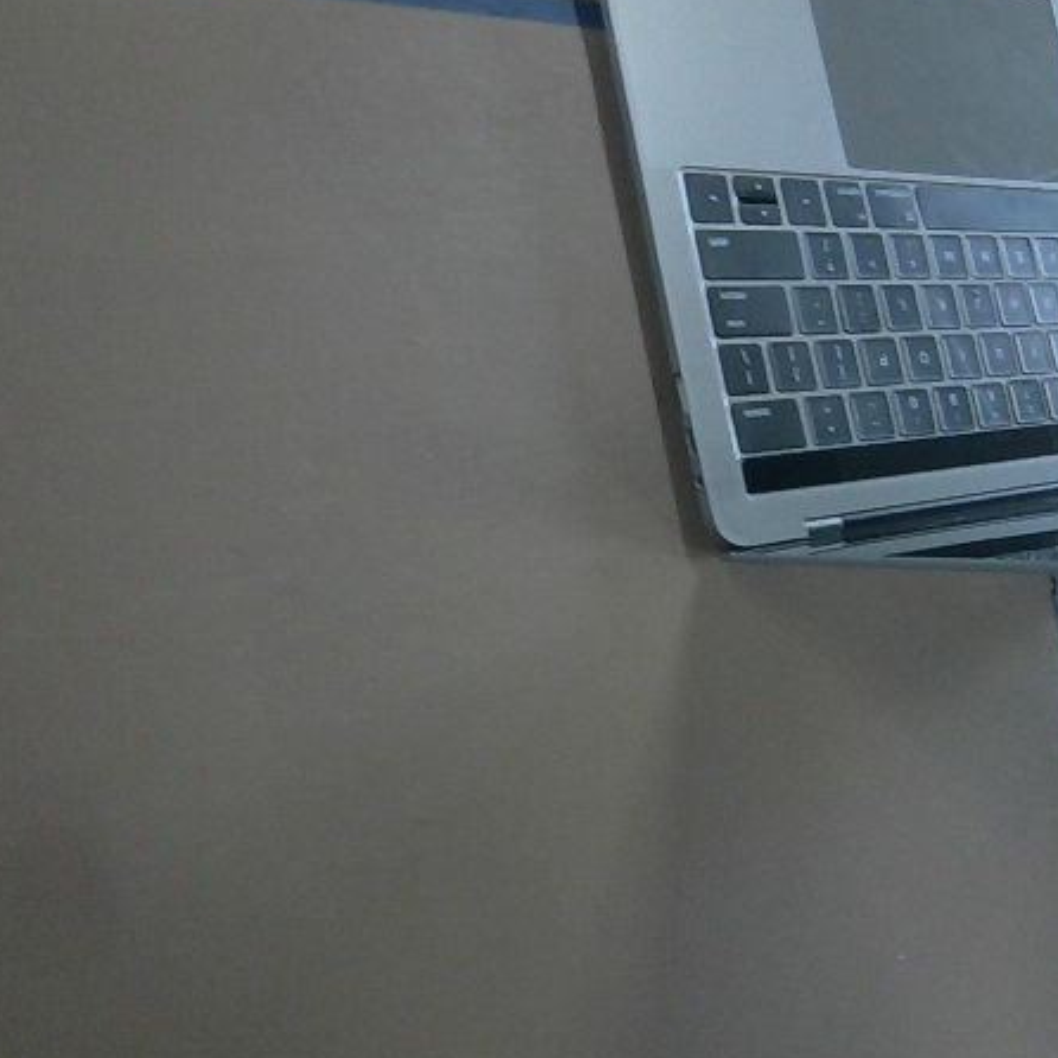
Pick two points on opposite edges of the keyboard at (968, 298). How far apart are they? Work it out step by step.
Real span ≈ 10.5 cm
Edges: (954, 183), (990, 460)
Span in pixels = √((990 − 954)² + (460 − 183)²) = 279 px
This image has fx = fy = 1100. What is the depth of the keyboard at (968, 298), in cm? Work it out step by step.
Distance = focal length × real span / span in pixels = 1100 × 10.5 / 279 = 41.4 cm
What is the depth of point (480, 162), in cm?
31.5
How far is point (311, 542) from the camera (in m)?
0.27
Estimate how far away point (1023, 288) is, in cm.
41.6
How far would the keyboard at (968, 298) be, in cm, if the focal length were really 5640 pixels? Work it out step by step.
Distance = focal length × real span / span in pixels = 5640 × 10.5 / 279 = 212.3 cm
